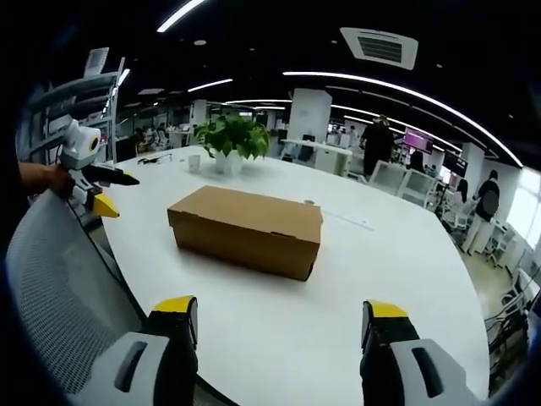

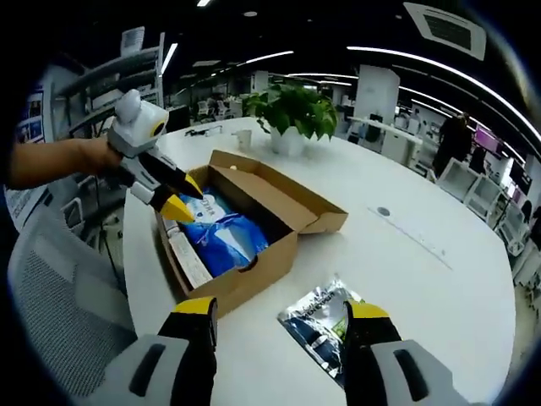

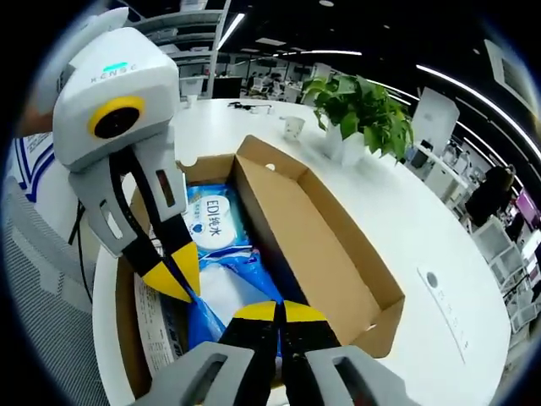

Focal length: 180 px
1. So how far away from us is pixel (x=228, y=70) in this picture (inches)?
approximately 160.5 inches
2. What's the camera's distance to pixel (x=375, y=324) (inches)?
approximately 5.9 inches
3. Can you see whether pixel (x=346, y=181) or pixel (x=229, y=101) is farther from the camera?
pixel (x=229, y=101)
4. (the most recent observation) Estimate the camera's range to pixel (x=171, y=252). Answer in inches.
approximately 4.2 inches
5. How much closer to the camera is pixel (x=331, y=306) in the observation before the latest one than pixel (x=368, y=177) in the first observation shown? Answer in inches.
73.2 inches
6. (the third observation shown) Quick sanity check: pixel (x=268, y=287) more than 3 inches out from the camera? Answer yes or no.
yes
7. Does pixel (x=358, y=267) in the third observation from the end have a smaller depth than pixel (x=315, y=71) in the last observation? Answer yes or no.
yes
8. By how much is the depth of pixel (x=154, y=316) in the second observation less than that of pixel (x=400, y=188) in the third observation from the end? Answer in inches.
65.2 inches
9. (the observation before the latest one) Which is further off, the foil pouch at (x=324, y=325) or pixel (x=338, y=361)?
the foil pouch at (x=324, y=325)
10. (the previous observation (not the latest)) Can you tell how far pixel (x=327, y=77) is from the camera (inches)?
approximately 181.0 inches
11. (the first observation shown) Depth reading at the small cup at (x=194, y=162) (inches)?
approximately 32.3 inches
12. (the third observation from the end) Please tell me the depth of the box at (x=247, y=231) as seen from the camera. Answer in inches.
approximately 11.4 inches
